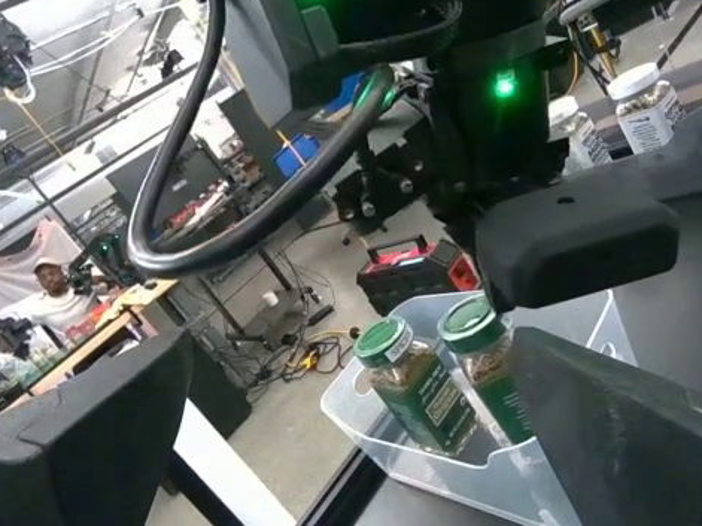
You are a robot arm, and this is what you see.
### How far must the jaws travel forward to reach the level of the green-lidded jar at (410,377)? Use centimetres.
19.7 centimetres

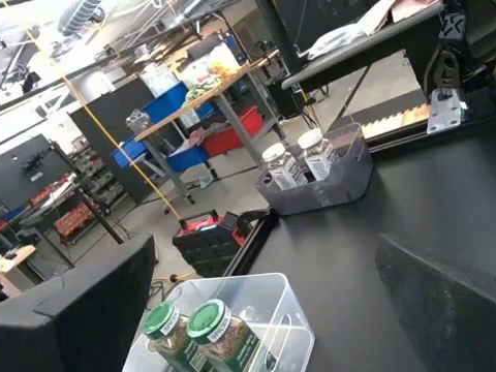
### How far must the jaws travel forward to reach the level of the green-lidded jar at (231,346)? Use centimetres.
14.9 centimetres

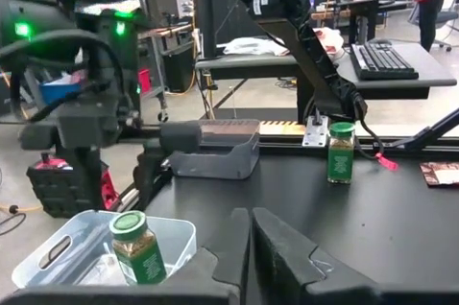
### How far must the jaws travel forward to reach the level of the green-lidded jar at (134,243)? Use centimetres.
22.1 centimetres

